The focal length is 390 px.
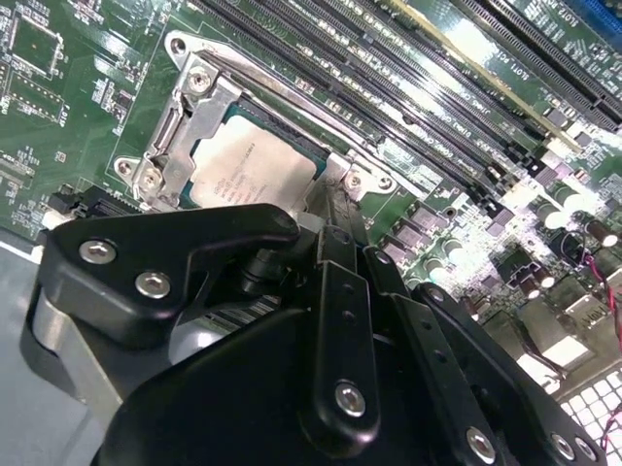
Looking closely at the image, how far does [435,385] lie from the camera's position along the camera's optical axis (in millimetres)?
74

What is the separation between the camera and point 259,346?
0.243ft

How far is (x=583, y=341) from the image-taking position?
0.551ft

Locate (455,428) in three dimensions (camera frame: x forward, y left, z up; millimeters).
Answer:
(66, -25, -34)

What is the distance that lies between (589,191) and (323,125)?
0.116 m

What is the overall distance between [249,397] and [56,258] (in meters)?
0.040

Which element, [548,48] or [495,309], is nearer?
[548,48]

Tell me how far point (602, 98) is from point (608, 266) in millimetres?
75

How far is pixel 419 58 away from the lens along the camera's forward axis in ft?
0.448

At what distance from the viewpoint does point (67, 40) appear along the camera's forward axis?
141mm

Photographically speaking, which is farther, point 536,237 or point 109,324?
point 536,237

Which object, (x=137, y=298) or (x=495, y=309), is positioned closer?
(x=137, y=298)

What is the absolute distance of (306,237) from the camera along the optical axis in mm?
121

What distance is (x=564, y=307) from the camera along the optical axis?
0.570ft

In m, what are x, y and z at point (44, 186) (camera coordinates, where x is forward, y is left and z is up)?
(0.171, 0.119, 0.020)

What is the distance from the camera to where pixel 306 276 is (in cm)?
10.4

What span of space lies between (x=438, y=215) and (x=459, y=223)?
1.1cm

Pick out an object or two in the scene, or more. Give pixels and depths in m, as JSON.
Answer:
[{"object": "socket", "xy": [181, 145], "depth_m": 0.151}, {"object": "cpu", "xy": [249, 165], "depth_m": 0.152}]
